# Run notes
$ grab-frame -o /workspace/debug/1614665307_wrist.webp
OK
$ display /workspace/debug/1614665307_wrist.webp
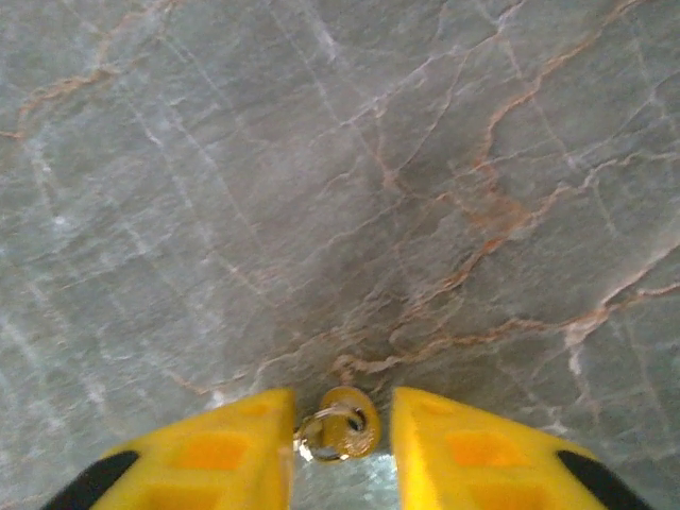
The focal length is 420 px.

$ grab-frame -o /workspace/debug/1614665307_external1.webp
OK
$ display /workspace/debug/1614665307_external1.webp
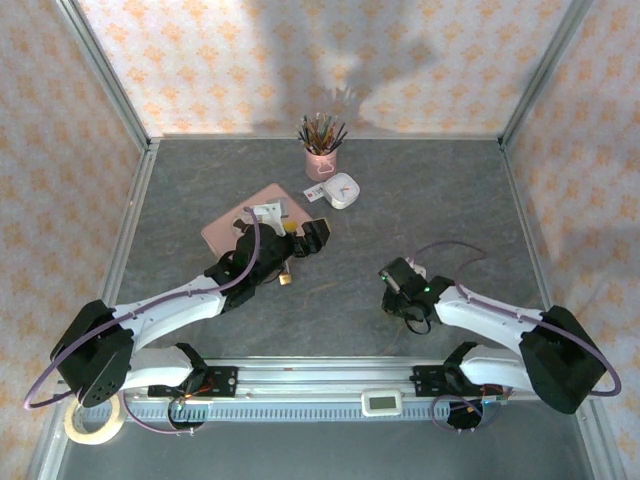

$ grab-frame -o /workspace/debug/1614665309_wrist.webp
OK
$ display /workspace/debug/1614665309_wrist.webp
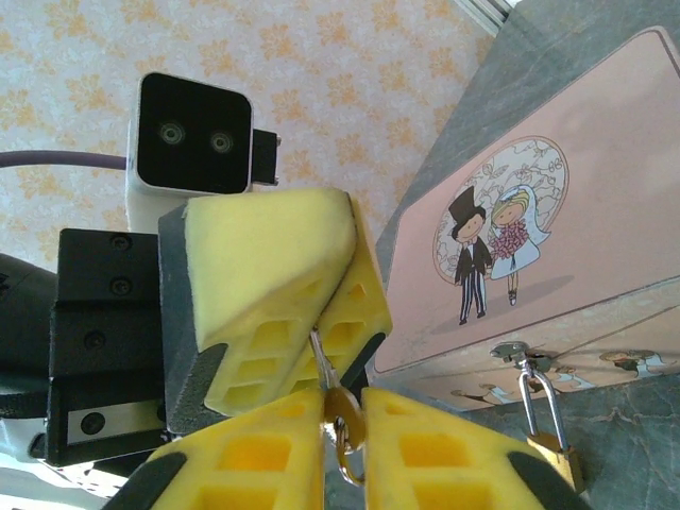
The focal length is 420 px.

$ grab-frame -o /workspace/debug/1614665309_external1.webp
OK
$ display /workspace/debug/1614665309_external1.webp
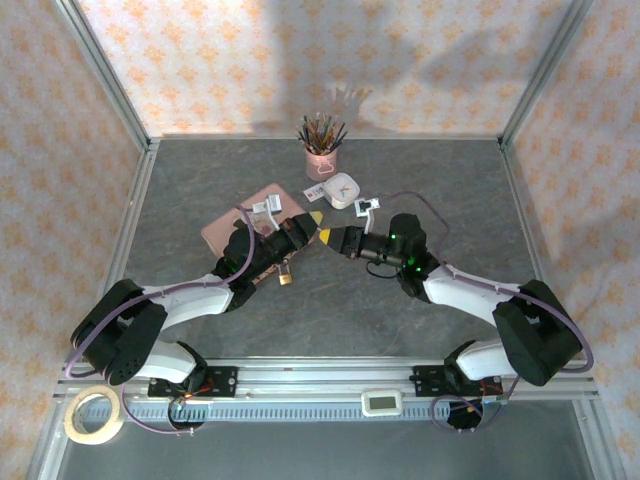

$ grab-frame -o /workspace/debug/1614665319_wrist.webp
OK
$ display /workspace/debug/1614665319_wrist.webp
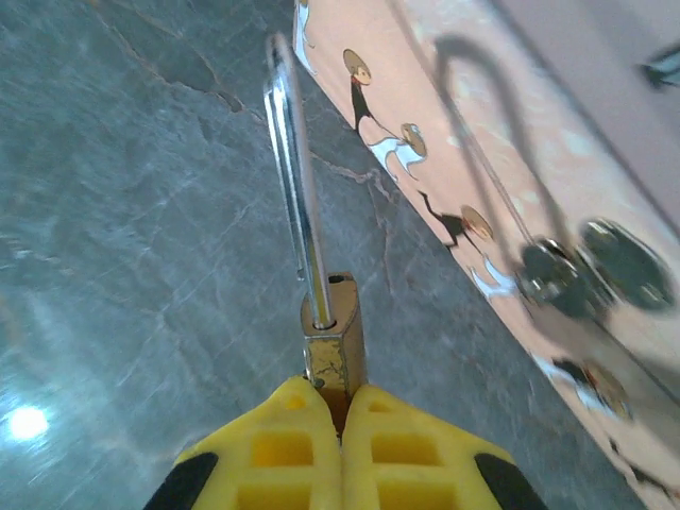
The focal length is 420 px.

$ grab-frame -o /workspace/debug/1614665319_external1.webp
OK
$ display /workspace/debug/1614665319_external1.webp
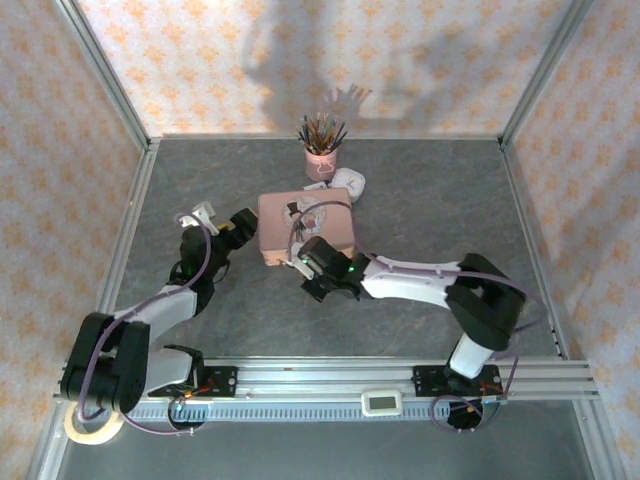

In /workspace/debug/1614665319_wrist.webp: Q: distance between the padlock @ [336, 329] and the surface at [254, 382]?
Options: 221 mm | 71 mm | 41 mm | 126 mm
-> 71 mm
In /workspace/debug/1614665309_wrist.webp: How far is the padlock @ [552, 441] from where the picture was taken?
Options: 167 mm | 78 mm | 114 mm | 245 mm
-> 245 mm
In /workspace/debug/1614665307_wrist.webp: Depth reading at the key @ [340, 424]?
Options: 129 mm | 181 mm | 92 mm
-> 92 mm
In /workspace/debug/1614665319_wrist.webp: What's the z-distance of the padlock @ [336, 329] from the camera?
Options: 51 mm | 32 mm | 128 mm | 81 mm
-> 81 mm
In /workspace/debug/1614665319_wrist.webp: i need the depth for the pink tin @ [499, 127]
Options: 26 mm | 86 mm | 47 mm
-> 86 mm
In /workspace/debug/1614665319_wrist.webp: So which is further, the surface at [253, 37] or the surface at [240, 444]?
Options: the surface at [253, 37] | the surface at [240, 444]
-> the surface at [253, 37]
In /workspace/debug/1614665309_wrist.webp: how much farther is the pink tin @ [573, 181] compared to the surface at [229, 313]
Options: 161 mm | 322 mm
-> 161 mm
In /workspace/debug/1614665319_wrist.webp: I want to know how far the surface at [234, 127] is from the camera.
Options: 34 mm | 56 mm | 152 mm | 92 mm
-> 152 mm
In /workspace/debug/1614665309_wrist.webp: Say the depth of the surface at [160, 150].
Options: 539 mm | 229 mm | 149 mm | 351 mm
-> 149 mm
